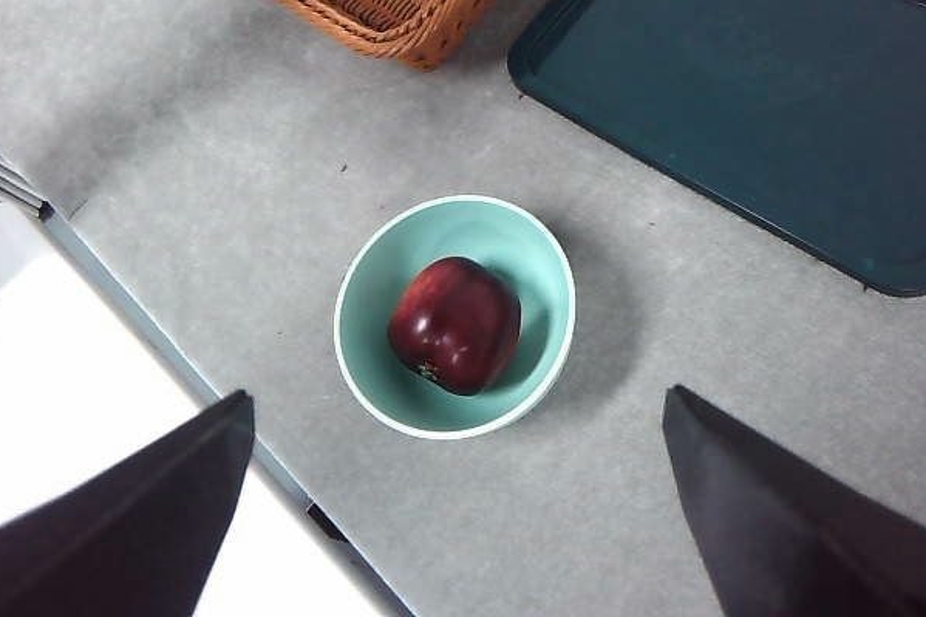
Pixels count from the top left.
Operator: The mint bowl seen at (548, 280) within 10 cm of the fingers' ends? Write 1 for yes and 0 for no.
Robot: 0
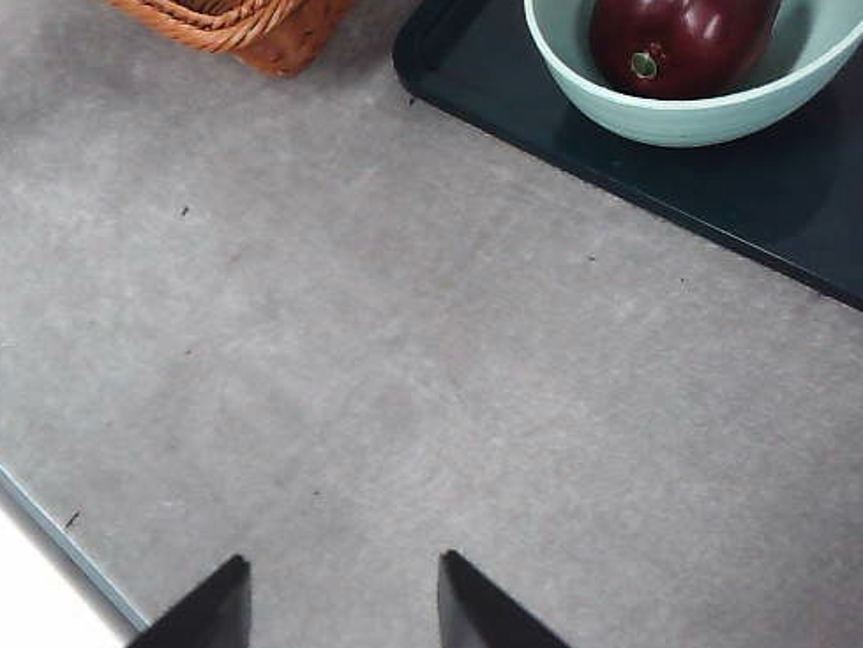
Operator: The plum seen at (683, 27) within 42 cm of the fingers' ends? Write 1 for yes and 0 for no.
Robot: 1
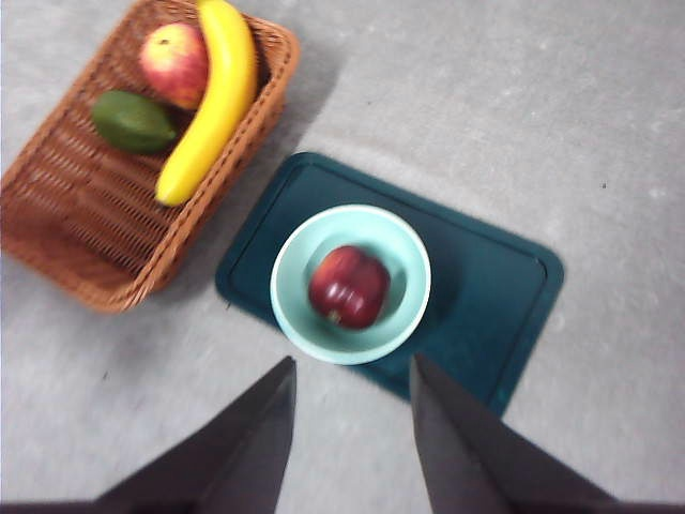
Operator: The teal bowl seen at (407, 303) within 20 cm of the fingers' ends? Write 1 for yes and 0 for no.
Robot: 0
